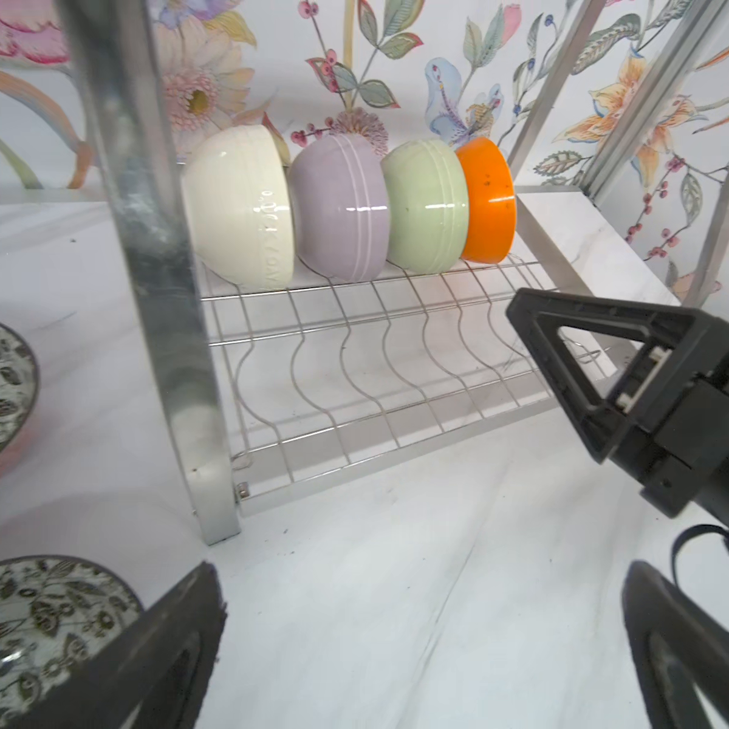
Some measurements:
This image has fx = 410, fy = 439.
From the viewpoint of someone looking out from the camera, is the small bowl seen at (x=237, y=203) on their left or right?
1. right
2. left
2
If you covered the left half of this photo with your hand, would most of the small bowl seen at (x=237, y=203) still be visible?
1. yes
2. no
2
